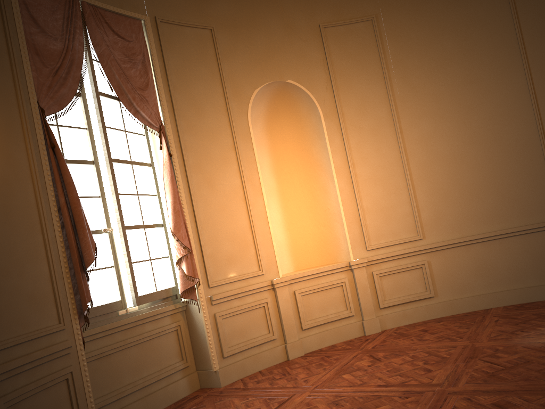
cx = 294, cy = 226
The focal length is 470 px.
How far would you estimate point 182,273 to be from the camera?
4.57m

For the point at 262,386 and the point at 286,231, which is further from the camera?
the point at 286,231

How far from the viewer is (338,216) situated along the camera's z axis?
5.73m

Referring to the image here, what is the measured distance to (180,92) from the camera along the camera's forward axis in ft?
16.0

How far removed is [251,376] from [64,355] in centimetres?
197

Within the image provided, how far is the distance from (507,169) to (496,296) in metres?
1.51

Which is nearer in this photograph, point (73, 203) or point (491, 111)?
point (73, 203)

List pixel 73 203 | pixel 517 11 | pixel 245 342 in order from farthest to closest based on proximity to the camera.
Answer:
1. pixel 517 11
2. pixel 245 342
3. pixel 73 203

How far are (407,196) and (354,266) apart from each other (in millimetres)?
1097

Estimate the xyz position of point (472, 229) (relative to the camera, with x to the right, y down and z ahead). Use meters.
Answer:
(2.14, 0.04, 5.68)

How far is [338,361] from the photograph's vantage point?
4663 mm

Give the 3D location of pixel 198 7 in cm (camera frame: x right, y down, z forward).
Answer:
(-106, -240, 519)

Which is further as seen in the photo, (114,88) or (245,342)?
(245,342)

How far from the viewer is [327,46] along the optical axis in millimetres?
5779

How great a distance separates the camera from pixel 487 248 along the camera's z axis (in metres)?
5.65

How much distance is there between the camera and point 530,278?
18.1 feet

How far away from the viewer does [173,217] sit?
4.49 metres

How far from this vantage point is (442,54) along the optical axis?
226 inches

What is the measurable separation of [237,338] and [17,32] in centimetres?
327

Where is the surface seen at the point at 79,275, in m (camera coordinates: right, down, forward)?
(-1.60, 0.37, 3.50)

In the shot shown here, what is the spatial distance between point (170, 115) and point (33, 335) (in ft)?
8.26

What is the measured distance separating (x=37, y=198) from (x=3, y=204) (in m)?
0.29

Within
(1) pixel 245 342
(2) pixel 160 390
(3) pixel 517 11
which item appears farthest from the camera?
(3) pixel 517 11
